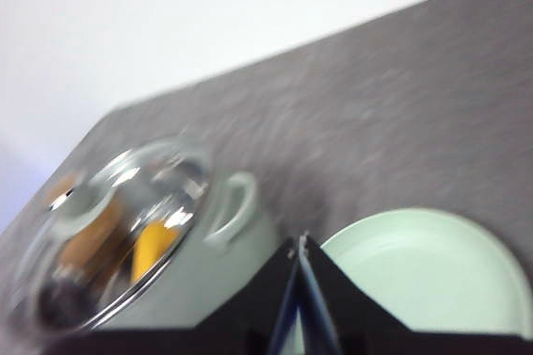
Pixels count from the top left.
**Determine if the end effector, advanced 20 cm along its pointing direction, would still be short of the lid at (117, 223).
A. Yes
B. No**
A. Yes

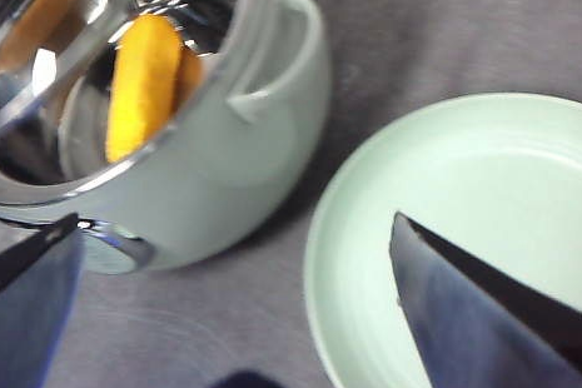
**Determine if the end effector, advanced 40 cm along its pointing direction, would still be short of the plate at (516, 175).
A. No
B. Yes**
A. No

